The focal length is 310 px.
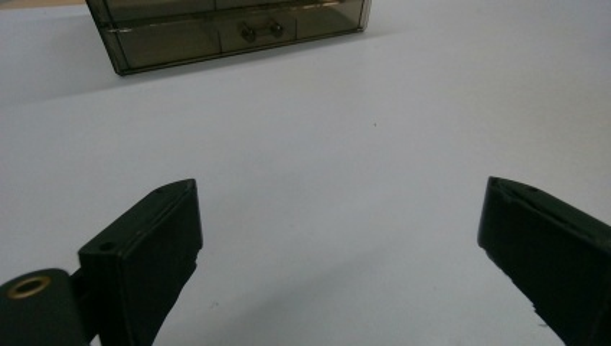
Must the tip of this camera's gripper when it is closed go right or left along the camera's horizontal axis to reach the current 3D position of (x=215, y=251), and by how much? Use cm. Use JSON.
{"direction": "left", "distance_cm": 5.2}

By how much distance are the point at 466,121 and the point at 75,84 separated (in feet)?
0.947

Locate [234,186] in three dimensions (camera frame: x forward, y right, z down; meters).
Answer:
(0.174, -0.040, 0.007)

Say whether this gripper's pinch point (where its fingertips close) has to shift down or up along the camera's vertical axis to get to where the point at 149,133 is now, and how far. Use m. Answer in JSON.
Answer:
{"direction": "up", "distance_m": 0.033}

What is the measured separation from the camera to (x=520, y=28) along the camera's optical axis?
369 millimetres

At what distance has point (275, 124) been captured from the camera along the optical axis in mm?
213

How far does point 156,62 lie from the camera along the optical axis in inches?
9.51

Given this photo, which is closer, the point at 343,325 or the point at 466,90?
the point at 343,325

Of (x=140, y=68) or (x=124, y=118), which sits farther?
(x=140, y=68)

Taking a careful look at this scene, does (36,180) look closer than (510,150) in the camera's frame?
Yes

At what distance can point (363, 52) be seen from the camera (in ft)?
0.964

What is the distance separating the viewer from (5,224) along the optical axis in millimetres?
149

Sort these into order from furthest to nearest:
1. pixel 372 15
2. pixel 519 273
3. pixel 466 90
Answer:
1. pixel 372 15
2. pixel 466 90
3. pixel 519 273

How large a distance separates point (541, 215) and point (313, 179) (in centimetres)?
12.2

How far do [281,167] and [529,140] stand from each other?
0.589 ft

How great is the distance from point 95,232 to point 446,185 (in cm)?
18.9

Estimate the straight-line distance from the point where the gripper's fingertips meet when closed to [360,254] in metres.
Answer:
0.052

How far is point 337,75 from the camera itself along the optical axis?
0.262 metres

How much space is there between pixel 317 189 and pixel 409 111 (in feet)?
0.351

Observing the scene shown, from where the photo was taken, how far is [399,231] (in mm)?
162

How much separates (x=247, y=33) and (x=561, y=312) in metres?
0.266

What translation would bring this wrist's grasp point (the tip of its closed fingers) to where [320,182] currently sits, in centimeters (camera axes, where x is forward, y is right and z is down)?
(6.7, -0.1, -0.2)

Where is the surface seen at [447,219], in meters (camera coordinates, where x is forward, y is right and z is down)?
(0.169, 0.077, 0.025)

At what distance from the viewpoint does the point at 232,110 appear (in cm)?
22.0

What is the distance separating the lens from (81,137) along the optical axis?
19.1cm

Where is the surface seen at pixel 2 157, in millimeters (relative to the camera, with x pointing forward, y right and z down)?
(176, -172, -9)

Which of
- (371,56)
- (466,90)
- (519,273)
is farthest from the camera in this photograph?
(371,56)
